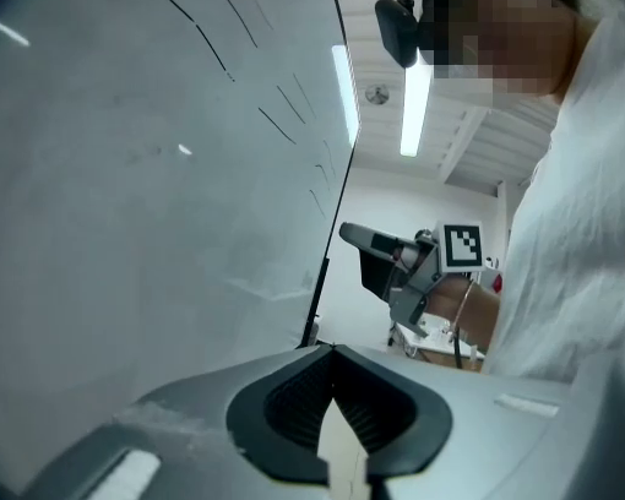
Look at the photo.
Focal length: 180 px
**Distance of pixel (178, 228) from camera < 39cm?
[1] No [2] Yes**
2

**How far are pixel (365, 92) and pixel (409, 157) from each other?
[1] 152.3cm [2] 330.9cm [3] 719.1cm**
1

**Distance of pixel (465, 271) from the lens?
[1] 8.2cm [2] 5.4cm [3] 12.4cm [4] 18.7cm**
4

